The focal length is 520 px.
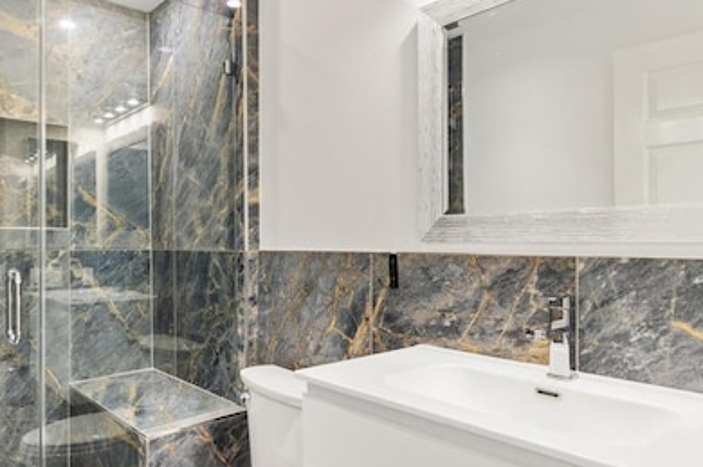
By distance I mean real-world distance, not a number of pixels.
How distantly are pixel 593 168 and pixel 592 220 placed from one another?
0.41ft

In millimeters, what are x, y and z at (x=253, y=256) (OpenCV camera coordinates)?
(-430, 102, 2198)

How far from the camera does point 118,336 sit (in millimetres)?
2566

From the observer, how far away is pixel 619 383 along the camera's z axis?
129 cm

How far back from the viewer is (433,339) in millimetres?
1629

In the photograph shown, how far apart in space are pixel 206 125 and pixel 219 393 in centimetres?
125

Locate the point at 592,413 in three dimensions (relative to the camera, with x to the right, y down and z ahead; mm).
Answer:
(518, 400, 1234)

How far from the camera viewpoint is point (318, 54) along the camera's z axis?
78.7 inches

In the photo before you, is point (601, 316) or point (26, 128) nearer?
point (601, 316)

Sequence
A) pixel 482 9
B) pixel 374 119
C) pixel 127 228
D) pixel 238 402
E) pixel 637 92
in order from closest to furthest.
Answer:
pixel 637 92 → pixel 482 9 → pixel 374 119 → pixel 238 402 → pixel 127 228

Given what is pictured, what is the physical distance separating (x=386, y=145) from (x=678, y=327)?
36.6 inches

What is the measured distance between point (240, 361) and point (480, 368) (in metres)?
1.08

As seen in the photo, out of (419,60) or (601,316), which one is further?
(419,60)

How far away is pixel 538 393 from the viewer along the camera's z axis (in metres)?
1.31

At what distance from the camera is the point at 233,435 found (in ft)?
6.69

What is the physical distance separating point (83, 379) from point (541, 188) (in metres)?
2.12

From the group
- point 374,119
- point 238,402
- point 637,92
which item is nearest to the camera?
point 637,92

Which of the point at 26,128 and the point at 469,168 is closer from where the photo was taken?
the point at 469,168

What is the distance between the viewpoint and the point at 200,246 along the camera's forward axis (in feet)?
8.04

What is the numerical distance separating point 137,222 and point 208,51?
961mm

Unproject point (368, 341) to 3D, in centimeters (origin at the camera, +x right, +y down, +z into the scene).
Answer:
(5, 37, 180)

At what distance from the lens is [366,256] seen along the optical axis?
1.82m

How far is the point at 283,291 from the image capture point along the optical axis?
6.88 ft
